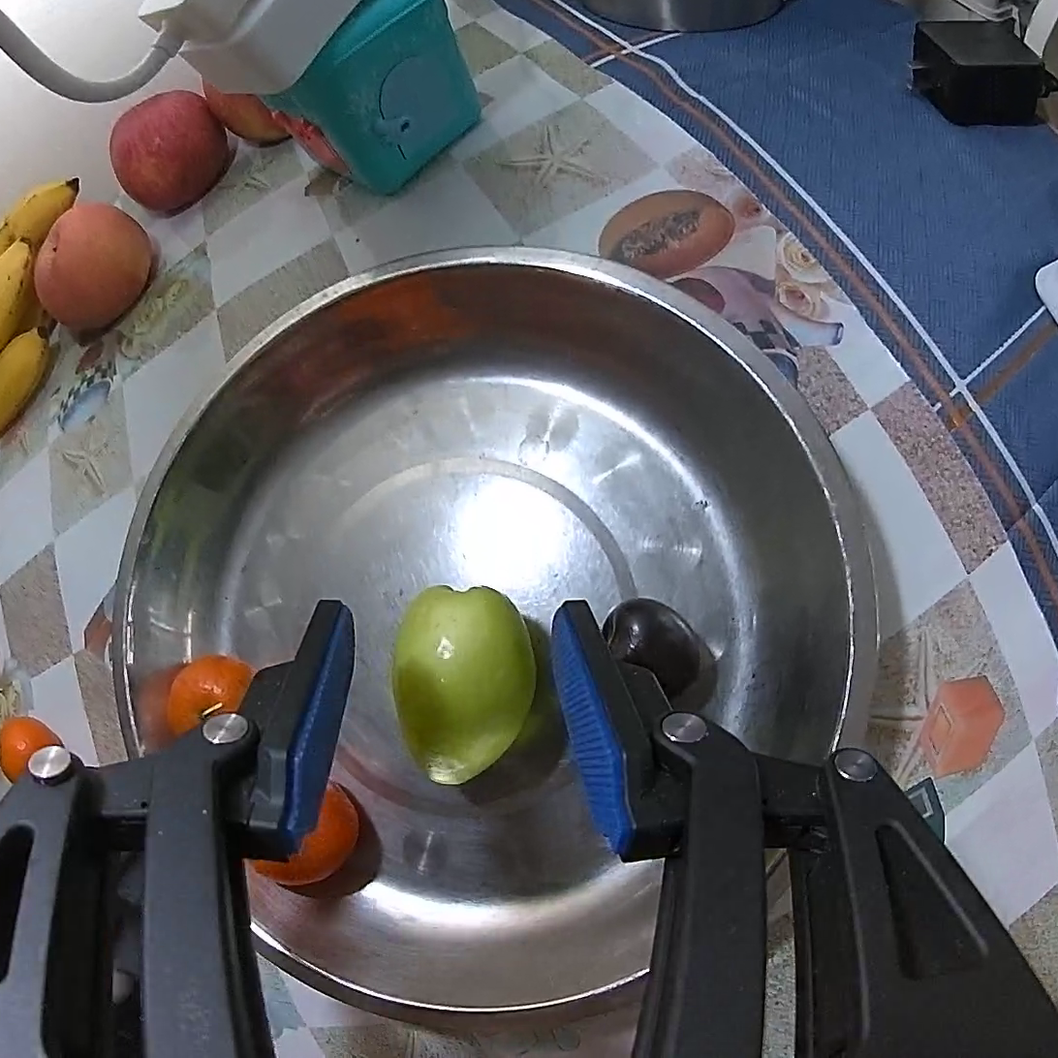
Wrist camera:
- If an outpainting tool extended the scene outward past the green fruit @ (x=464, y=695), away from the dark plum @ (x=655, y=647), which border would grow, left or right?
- Left.
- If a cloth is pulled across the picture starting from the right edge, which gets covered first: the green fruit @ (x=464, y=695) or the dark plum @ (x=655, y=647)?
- The dark plum.
